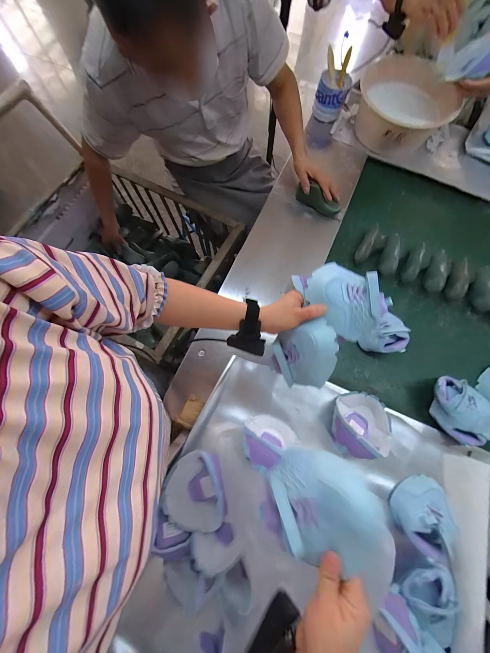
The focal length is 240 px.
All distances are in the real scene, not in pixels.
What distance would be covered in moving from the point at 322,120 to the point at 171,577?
52.24 inches

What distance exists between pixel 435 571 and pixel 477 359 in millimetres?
505

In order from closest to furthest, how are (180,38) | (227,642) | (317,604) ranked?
(317,604), (227,642), (180,38)

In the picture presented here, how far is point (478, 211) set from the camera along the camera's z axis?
2.625 feet

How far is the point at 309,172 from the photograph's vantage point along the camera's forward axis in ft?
2.292

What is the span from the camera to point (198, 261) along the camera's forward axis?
1111 millimetres

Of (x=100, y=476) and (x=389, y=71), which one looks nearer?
(x=100, y=476)

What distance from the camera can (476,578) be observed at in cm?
47.7

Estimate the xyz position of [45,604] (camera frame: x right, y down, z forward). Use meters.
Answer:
(-0.132, 0.185, 0.159)

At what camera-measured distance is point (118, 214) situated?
3.383ft

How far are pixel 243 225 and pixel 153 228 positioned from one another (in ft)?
1.820

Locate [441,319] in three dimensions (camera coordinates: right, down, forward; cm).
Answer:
(56.8, -1.9, 69.4)

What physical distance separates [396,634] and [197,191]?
122.4 cm

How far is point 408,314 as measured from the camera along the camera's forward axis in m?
0.691

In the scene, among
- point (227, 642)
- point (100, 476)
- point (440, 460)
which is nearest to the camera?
point (100, 476)

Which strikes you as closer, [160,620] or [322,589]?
[322,589]

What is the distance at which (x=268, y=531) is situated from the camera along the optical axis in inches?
12.54

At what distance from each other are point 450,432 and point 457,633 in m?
0.358

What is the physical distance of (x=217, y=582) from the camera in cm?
44.6

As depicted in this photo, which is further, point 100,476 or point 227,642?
point 227,642

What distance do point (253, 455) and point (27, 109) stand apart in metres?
2.569

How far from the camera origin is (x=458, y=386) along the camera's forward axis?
1.897 ft

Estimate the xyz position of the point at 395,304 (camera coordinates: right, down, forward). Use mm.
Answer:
(437, -63, 698)
